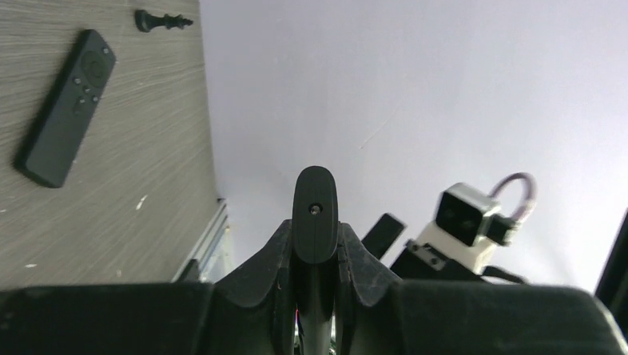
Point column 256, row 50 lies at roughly 65.7 cm from the camera.
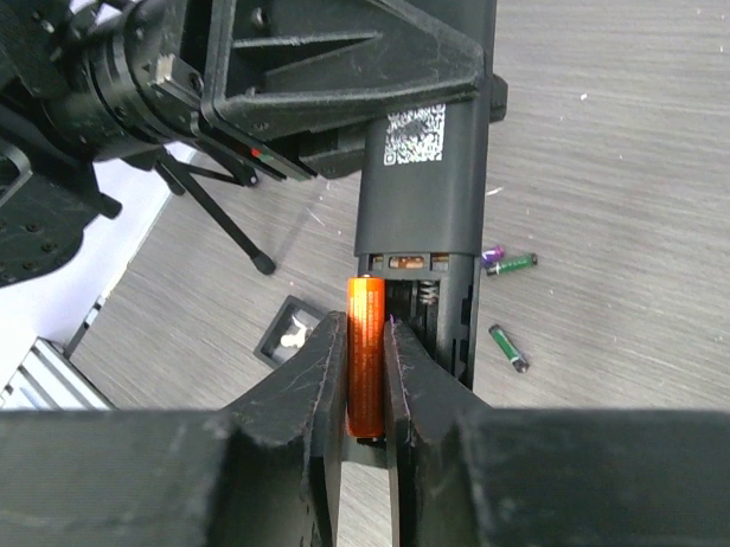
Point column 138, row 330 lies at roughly 62.7 cm from the camera.
